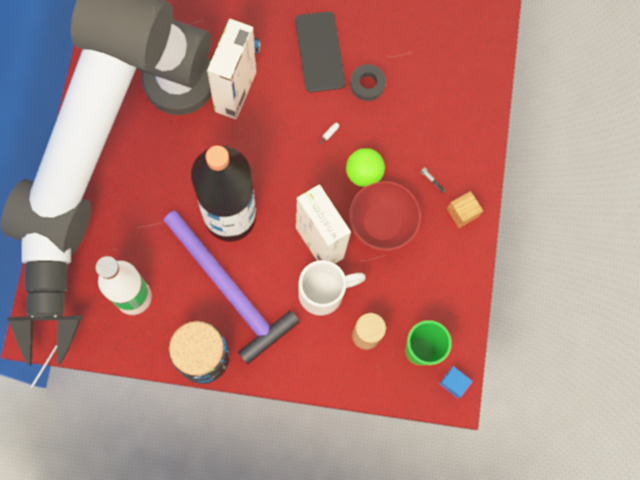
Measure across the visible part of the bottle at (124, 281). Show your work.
True size ≈ 5.7 cm
Edges: (108, 298), (135, 271)
Size in pixels = √((135 - 108)² + (298 - 271)²) = 38 px
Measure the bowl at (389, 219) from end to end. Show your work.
True size ≈ 12.0 cm
Edges: (360, 190), (410, 240)
Size in pixels = √((410 - 360)² + (240 - 190)²) = 71 px
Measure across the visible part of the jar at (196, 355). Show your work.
True size ≈ 8.3 cm
Edges: (180, 372), (220, 332)
Size in pixels = √((220 - 180)² + (372 - 332)²) = 57 px
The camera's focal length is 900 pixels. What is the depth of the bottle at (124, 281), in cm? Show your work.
Depth = focal length × true size / size in pixels = 900 × 5.7 / 38 = 135.0 cm
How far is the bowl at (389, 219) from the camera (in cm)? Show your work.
Depth = focal length × true size / size in pixels = 900 × 12.0 / 71 = 152.1 cm
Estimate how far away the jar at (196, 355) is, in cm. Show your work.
Depth = focal length × true size / size in pixels = 900 × 8.3 / 57 = 131.1 cm
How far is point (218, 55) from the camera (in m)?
1.427
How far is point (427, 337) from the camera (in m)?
1.484
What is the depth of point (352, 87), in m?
1.587
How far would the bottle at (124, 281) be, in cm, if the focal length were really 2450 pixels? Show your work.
Depth = focal length × true size / size in pixels = 2450 × 5.7 / 38 = 367.5 cm
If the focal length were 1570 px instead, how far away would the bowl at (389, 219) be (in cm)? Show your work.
Depth = focal length × true size / size in pixels = 1570 × 12.0 / 71 = 265.4 cm
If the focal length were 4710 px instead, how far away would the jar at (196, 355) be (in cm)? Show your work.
Depth = focal length × true size / size in pixels = 4710 × 8.3 / 57 = 685.8 cm
